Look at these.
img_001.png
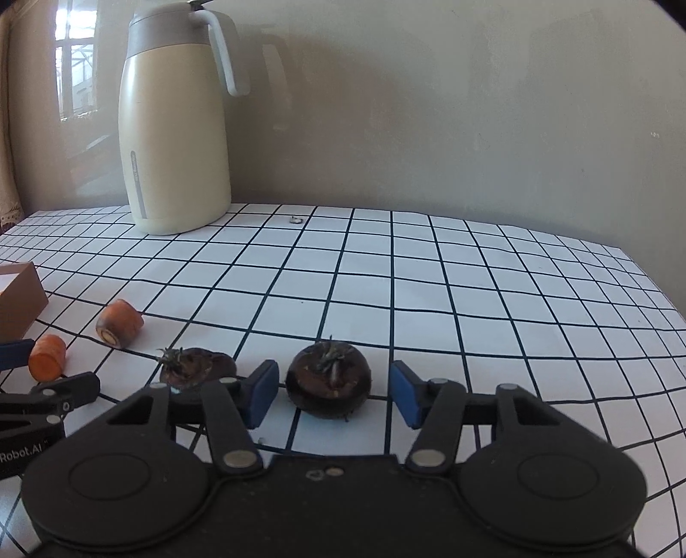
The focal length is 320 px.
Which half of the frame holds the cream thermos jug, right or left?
left

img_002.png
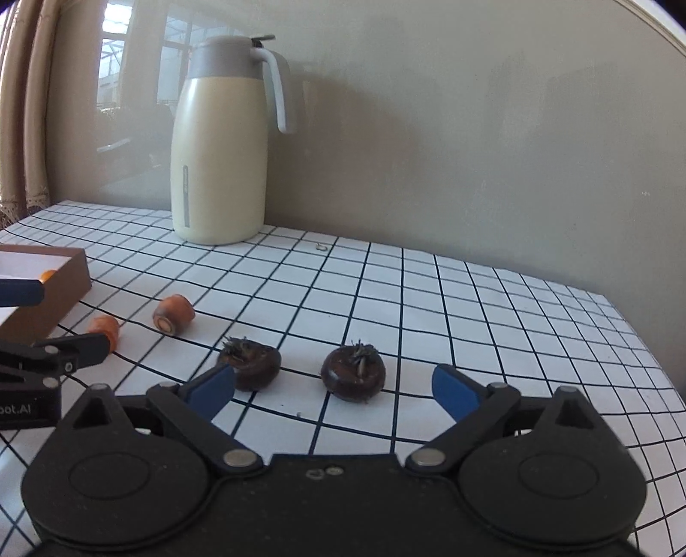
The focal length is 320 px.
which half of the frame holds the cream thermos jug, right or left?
left

